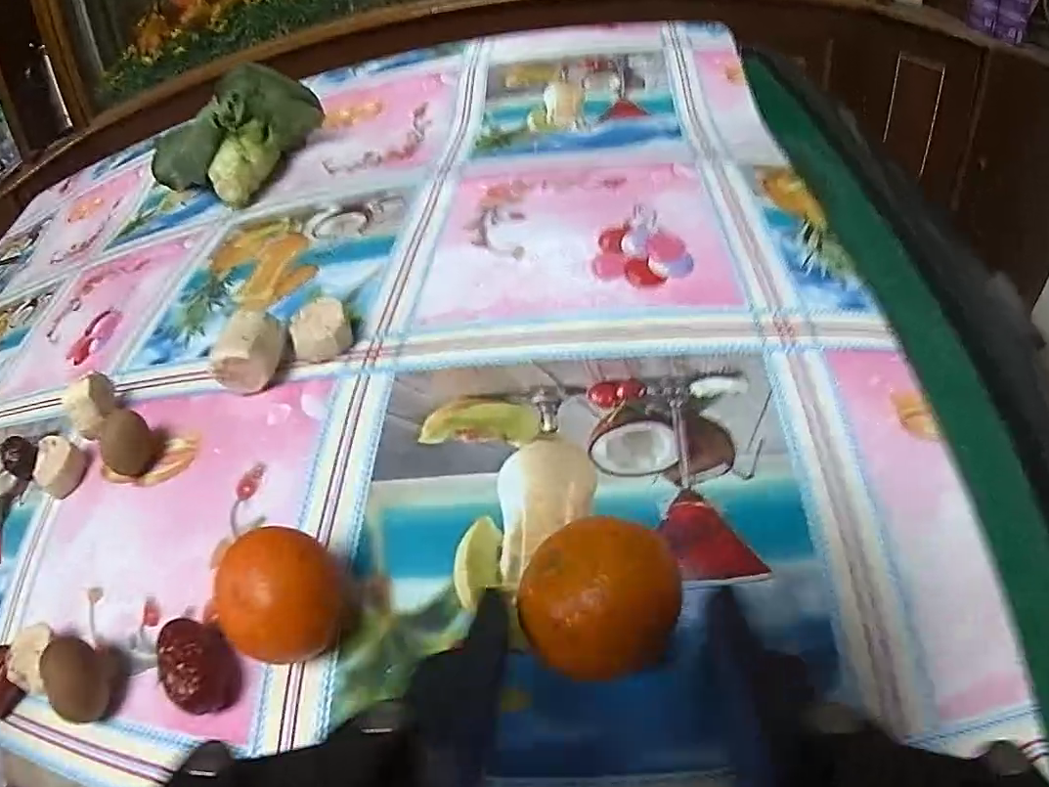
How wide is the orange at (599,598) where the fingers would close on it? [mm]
32 millimeters.
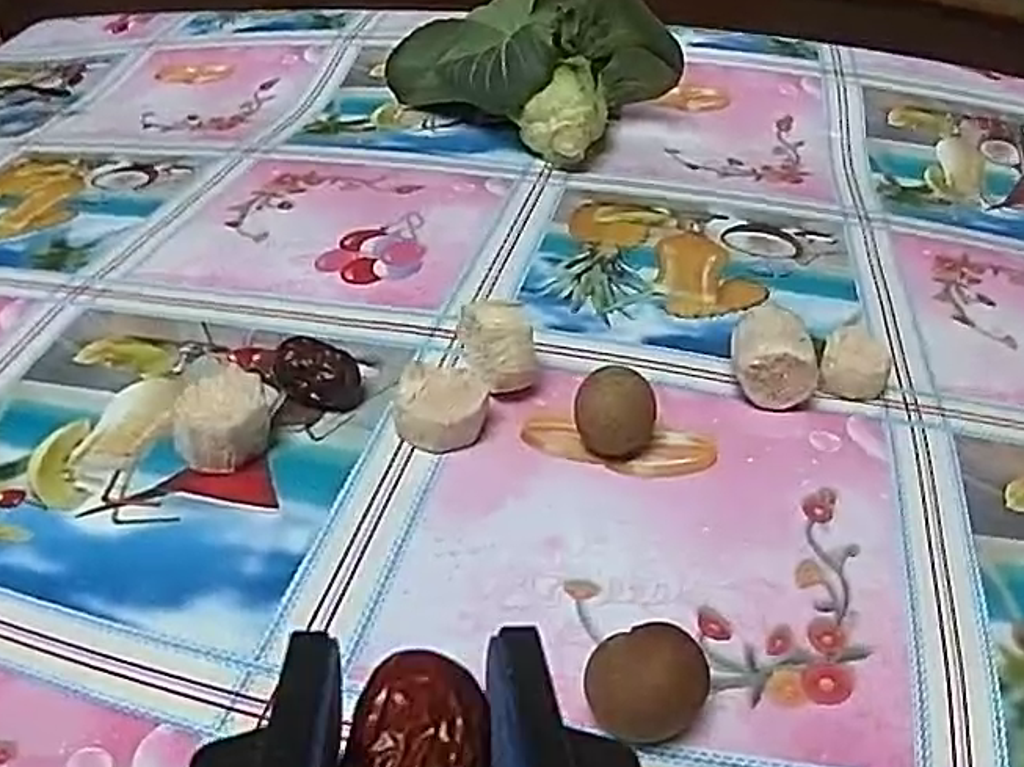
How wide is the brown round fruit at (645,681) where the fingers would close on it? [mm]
25 millimeters.
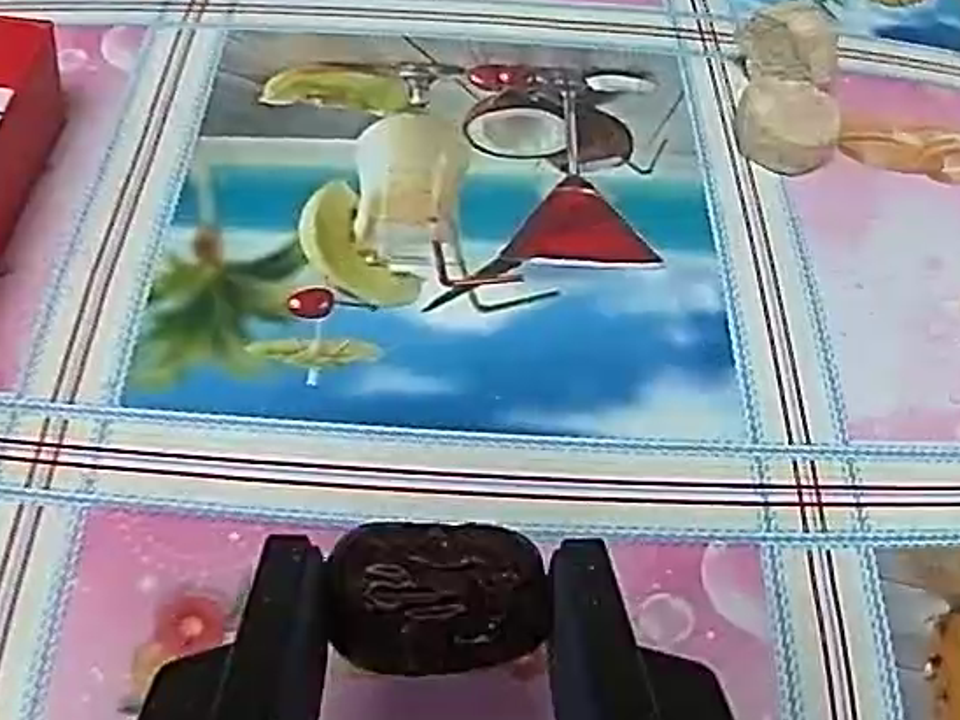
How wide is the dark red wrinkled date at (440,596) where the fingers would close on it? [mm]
16 millimeters.
